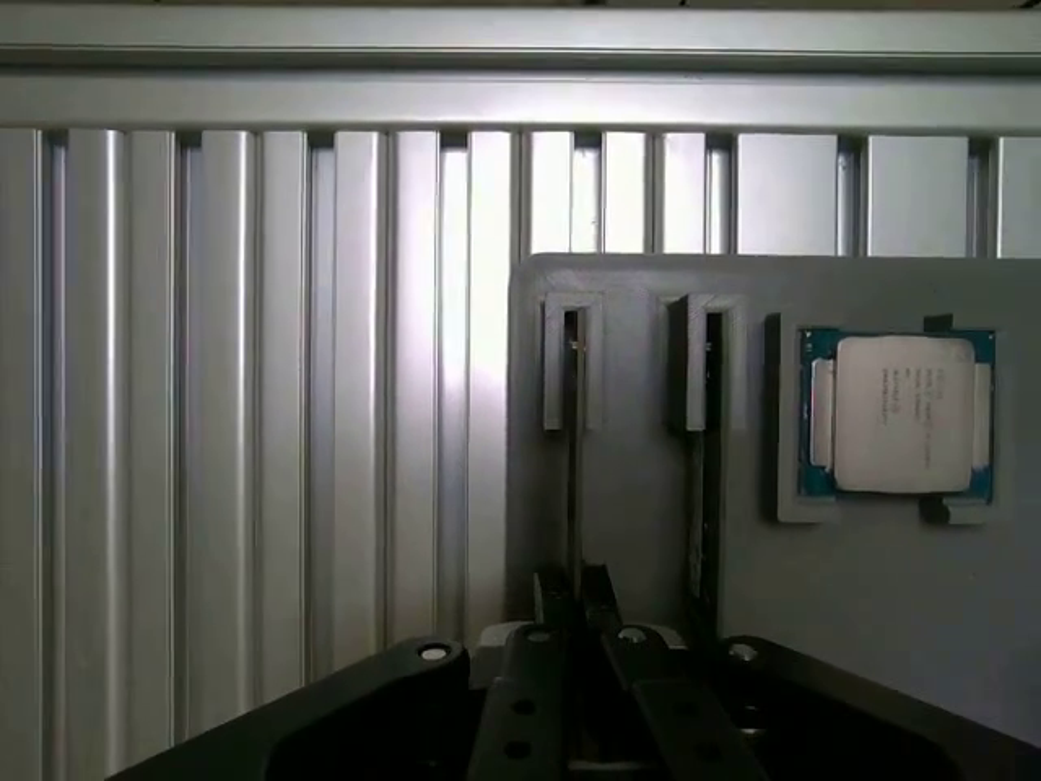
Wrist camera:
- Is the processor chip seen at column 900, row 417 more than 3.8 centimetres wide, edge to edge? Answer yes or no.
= yes
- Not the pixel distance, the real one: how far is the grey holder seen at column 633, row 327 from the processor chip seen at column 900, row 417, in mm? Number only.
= 75
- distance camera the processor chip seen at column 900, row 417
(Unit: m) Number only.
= 0.170
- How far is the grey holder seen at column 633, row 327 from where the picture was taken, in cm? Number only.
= 18.4
